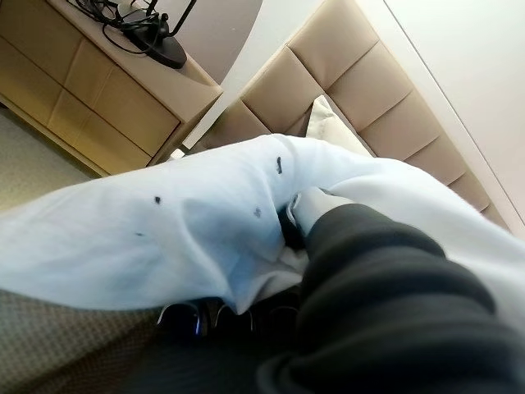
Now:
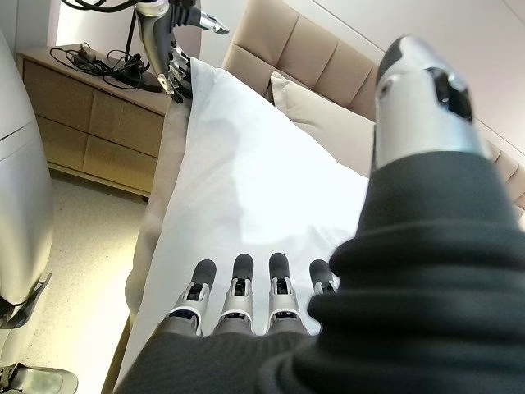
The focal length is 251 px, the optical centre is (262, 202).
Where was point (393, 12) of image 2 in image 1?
[492, 80]
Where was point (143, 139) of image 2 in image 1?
[126, 118]
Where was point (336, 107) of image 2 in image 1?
hidden
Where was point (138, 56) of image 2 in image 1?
[165, 16]
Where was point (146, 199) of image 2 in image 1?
hidden
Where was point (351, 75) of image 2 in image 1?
[411, 133]
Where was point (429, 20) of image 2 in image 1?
out of view
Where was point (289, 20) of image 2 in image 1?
[365, 41]
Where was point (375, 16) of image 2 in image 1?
[469, 77]
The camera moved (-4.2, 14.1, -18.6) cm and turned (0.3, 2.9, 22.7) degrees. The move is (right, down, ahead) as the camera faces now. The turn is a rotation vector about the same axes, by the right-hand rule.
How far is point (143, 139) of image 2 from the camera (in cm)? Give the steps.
In image 1: (126, 118)
Lens distortion: small
With the camera's turn undone = (126, 118) rotated by (-0.3, -2.9, -22.7) degrees = (87, 180)
Parallax in x = 87 - 143 = -56 px
Pixels from centre = 87 - 262 = -175 px
Depth = (focal length * move right - pixels from centre * move ahead) / parallax = (251 * (-4.2) - (-175) * (-18.6)) / (-56) = (-1054.2 - 3255) / (-56) = -4309.2 / (-56) = 77.0 cm
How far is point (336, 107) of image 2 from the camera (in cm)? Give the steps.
In image 1: hidden, so can't triangulate
Estimated depth: about 95.9 cm
